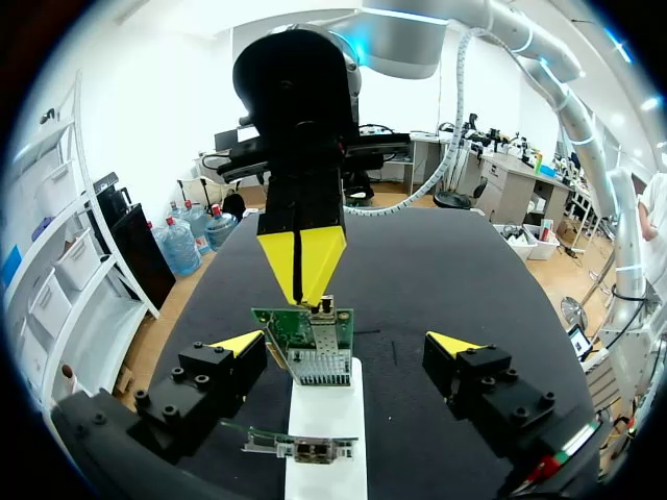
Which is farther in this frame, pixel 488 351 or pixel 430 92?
pixel 430 92

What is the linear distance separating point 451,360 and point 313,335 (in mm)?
97

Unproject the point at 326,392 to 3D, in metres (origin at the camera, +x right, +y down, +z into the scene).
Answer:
(-0.019, 0.153, 0.209)

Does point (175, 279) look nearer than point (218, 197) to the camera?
Yes

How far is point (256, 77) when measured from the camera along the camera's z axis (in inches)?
3.39

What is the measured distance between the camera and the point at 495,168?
1423 millimetres

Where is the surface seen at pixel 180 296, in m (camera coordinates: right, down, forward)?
(-1.218, 0.311, 1.287)

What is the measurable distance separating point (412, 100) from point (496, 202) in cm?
166.1

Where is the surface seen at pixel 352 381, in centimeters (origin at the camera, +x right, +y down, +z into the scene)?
(1.0, 14.4, 21.9)

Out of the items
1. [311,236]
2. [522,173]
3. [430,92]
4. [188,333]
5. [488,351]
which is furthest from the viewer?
[430,92]

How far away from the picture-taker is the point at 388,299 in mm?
329

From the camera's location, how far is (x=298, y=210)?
12.8cm

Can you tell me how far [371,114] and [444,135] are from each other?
36.23 inches

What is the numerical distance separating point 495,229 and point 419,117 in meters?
2.473

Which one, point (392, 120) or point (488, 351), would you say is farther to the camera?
point (392, 120)

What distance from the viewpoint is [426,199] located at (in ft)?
8.137

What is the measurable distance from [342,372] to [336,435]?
7.7 centimetres

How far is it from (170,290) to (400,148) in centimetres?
187.7

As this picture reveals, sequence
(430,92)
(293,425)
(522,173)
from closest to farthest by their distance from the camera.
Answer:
(293,425), (522,173), (430,92)

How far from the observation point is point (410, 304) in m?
0.318

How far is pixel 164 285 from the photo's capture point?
1252 millimetres

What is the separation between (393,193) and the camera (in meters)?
2.630

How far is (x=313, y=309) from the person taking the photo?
131 mm
